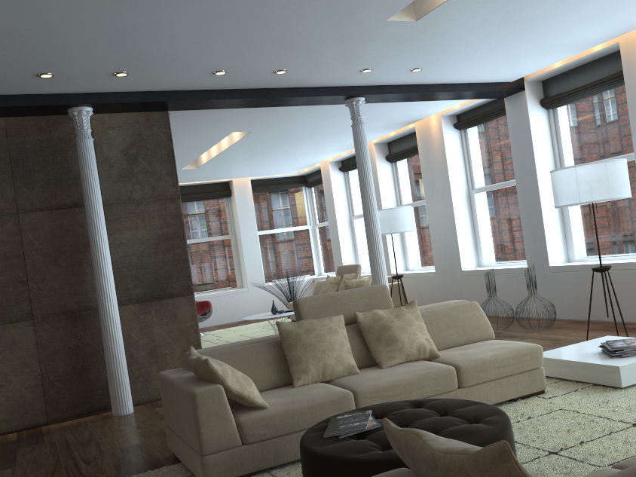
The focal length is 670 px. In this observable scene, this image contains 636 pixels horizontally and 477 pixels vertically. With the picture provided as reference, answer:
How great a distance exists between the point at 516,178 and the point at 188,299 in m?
4.54

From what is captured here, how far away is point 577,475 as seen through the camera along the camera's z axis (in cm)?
321

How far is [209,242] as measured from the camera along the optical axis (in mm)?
14281

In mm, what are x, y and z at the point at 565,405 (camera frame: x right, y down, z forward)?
(1646, 1113, 4413)

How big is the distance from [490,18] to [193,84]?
2.76 metres

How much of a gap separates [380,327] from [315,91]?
10.6 feet

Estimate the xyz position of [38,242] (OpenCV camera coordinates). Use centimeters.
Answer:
(-263, 4, 630)

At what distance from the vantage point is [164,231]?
22.3ft

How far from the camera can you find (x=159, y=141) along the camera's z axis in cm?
684

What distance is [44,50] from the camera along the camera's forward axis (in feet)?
16.2

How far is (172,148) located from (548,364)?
4.17 m

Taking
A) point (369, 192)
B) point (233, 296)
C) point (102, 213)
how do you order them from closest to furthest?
point (102, 213) < point (369, 192) < point (233, 296)

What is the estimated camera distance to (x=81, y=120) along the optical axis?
20.5 feet

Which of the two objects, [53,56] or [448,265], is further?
[448,265]

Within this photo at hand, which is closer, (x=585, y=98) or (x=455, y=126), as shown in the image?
(x=585, y=98)

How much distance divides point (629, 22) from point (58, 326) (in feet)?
20.1

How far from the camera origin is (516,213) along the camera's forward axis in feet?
30.3

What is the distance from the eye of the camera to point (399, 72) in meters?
7.04

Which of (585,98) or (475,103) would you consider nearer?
(585,98)

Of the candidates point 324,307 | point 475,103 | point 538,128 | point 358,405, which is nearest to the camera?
point 358,405

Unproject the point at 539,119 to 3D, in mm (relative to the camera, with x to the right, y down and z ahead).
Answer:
(2788, -1495, 8426)

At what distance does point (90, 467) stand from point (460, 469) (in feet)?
12.1

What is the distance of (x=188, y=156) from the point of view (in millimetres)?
10433
